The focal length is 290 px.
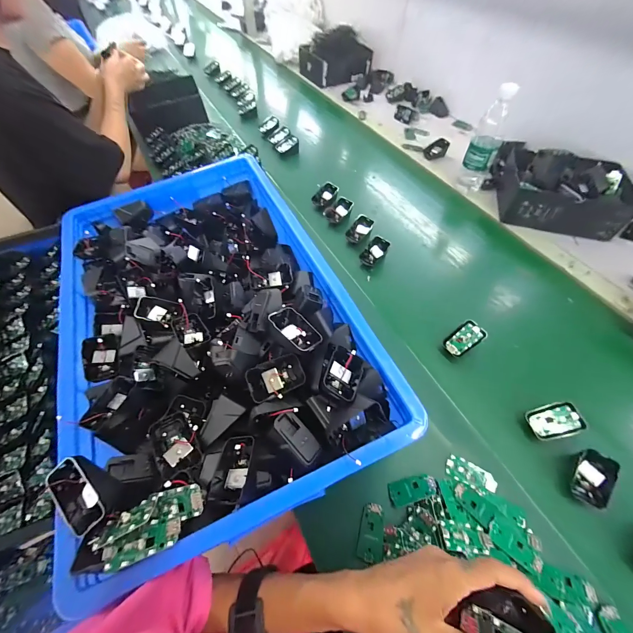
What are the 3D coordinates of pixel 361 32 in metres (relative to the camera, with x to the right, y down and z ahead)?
(0.174, -1.113, 1.143)

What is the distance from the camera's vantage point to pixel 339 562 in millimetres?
383

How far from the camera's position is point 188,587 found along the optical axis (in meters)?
0.29

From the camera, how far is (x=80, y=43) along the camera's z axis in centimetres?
111.7

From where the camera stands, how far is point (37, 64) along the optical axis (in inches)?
40.72

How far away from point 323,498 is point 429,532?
14.3 cm

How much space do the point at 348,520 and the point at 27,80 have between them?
0.97 m

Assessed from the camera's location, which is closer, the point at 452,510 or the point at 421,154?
the point at 452,510

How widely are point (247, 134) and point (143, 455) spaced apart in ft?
3.24

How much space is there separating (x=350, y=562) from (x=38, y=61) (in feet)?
5.68

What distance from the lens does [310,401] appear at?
0.36 meters

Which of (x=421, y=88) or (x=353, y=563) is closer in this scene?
(x=353, y=563)

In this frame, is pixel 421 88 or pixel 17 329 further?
pixel 421 88

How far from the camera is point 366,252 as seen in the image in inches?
25.66

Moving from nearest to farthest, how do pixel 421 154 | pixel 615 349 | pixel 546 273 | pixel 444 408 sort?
pixel 444 408 → pixel 615 349 → pixel 546 273 → pixel 421 154

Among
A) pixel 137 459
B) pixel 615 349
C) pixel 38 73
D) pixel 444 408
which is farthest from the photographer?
pixel 38 73

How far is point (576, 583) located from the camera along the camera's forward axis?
0.35 meters

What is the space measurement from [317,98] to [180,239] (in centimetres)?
109.3

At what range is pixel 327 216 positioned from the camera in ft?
2.36

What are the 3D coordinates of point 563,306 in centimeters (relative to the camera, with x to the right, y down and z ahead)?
(52.8, -2.1, 62.5)

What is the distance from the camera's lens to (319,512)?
413 millimetres

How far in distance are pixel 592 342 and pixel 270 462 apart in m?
0.67

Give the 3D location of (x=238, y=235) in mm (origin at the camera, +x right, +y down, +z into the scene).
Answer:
(-164, -170, 617)
